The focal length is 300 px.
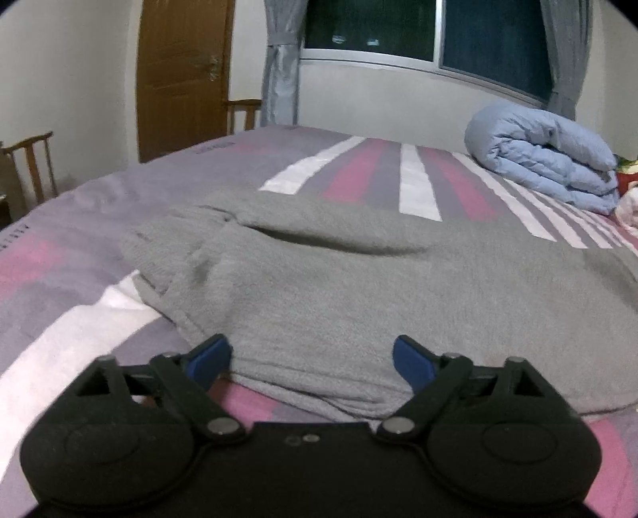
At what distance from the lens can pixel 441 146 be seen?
4.823 ft

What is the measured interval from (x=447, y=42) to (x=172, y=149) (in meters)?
1.892

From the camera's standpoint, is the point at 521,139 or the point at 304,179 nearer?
the point at 304,179

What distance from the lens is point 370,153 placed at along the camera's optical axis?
2.391 ft

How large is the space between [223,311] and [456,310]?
0.143m

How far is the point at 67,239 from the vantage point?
237mm

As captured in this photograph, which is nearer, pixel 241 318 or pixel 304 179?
pixel 241 318

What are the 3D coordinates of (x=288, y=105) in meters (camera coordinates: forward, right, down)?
(1.453, -0.135, -0.898)

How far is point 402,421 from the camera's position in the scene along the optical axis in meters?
0.060

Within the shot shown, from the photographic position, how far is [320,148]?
2.356 feet

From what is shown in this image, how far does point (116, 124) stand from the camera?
1.612 metres

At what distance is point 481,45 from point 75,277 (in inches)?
78.91

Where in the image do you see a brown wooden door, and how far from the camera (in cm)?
(184, 76), 150.2 cm

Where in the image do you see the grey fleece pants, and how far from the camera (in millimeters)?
(359, 295), 183 millimeters

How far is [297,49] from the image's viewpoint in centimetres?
133.3

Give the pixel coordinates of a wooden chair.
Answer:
(32, 167)

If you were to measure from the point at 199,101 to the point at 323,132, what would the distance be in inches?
41.79

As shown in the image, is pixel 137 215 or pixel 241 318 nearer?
pixel 241 318

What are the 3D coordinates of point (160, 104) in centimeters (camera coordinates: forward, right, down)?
(161.7, -104.7, -113.8)

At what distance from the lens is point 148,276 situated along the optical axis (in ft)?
0.563
